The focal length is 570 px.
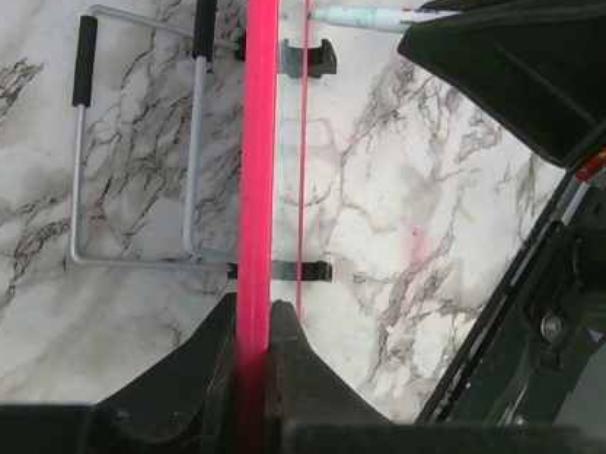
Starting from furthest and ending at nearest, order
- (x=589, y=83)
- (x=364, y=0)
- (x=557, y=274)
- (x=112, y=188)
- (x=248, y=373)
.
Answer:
(x=557, y=274), (x=364, y=0), (x=112, y=188), (x=589, y=83), (x=248, y=373)

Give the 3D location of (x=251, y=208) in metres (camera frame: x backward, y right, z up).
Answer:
(-0.108, -0.010, 0.003)

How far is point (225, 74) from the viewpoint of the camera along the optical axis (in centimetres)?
38.5

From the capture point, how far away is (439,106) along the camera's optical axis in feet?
1.641

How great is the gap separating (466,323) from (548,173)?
189 mm

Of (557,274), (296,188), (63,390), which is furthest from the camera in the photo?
(557,274)

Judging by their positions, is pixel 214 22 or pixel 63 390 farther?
pixel 214 22

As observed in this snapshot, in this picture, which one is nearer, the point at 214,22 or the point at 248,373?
the point at 248,373

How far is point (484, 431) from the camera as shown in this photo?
35 mm

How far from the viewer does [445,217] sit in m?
0.497

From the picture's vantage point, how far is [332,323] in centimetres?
42.4

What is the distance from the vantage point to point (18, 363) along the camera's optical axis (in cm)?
30.3

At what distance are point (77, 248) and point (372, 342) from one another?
23.3 cm

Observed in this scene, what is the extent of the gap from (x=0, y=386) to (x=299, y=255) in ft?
0.674

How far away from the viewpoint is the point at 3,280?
0.302 metres

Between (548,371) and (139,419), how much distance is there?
568 mm

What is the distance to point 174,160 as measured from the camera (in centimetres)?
36.1

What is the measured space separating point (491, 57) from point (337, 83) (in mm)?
228

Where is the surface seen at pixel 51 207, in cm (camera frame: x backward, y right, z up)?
(-31.8, -14.3, 1.1)

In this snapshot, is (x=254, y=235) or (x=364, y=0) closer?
(x=254, y=235)

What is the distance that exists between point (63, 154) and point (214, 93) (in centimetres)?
10.8

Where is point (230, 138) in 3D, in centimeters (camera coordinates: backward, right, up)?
(-38.5, -4.9, 5.9)

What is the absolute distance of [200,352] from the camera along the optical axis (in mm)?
103
